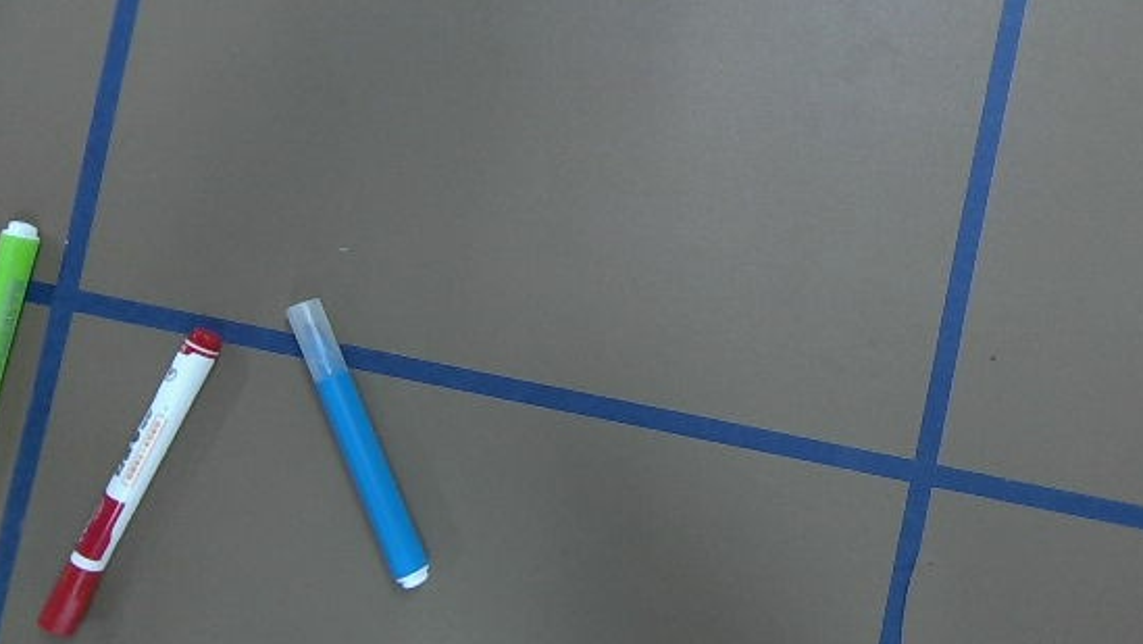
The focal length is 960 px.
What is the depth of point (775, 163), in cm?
43.9
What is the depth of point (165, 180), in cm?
43.8
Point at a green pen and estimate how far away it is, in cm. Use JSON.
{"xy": [19, 244], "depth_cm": 42.5}
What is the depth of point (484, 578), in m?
0.429
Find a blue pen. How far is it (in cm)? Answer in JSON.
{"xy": [398, 538], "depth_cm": 41.7}
